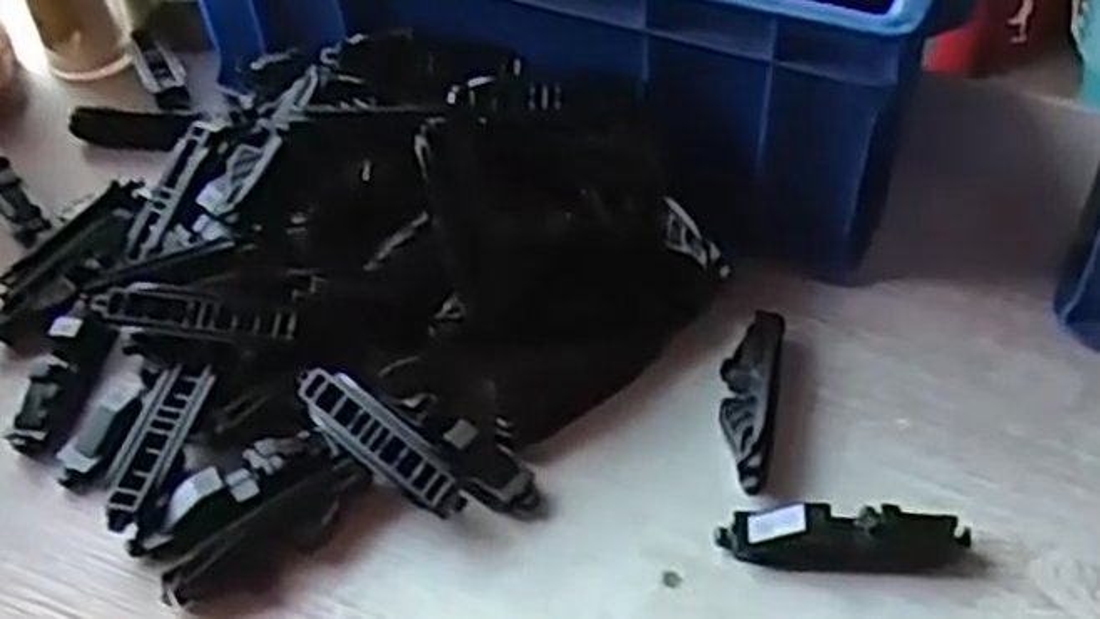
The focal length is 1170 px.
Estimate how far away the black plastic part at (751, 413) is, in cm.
43.7
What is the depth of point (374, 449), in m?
0.415
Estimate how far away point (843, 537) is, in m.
0.386
